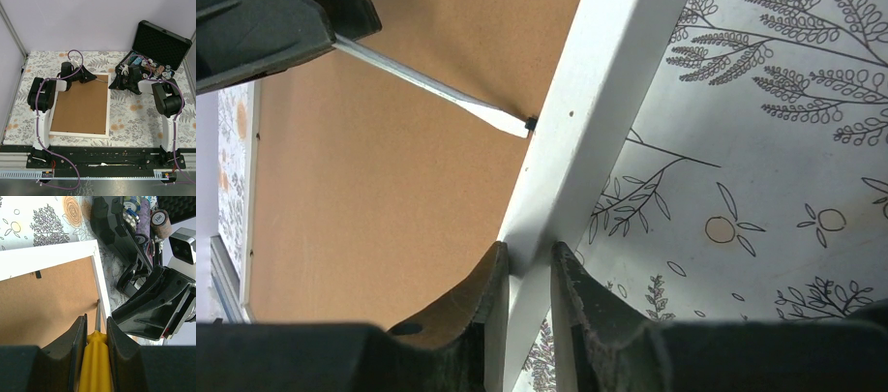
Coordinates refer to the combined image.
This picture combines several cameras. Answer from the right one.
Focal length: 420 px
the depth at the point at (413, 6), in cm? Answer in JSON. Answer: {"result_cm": 19.7}
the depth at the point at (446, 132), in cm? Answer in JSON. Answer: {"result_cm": 18.5}
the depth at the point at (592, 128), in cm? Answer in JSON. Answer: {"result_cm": 12.8}
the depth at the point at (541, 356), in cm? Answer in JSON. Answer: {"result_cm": 17.8}
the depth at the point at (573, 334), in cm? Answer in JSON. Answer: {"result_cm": 7.1}
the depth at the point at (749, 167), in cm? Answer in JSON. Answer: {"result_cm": 11.7}
